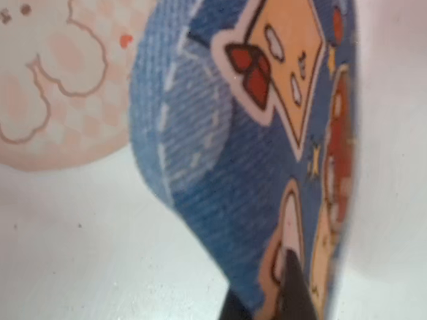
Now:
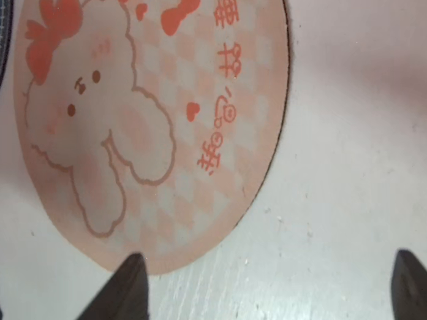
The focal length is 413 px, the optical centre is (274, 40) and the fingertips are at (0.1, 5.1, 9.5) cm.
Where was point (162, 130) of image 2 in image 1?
[95, 54]
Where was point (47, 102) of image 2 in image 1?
out of view
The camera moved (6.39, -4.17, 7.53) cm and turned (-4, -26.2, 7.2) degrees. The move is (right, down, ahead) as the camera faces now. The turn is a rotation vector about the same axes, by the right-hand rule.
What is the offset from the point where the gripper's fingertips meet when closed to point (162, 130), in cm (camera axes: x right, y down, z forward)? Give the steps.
Same point in image 1: (95, 54)
Lens distortion: small
With the camera's turn undone = (95, 54) rotated by (4, 26.2, -7.2) degrees = (295, 34)
Disparity in x = 295 − 162 = 133 px
Pixels from centre = 295 − 274 = 21 px
Depth = (focal length × move right − pixels from centre × move ahead) / disparity = (413 × 6.39 − 21 × 7.53) / 133 = (2639.07 − 158.13) / 133 = 2480.94 / 133 = 18.7 cm
Right of the camera ≈ -5.0 cm
Down from the camera ≈ 3.8 cm
From the fingertips = (right, down, depth) − fingertips = (-5.0, 3.8, 18.7) − (0.1, 5.1, 9.5) = (-5.1, -1.3, 9.2) cm
If I closed now, would that point be between the fingertips? no
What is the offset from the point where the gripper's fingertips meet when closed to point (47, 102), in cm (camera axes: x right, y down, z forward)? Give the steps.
Same point in image 1: out of view, so can't triangulate
Depth ≈ 22.9 cm
Right of the camera ≈ -12.6 cm
Down from the camera ≈ 3.2 cm
From the fingertips = (right, down, depth) − fingertips = (-12.6, 3.2, 22.9) − (0.1, 5.1, 9.5) = (-12.7, -1.9, 13.4) cm
If I closed now, would that point be between the fingertips? no
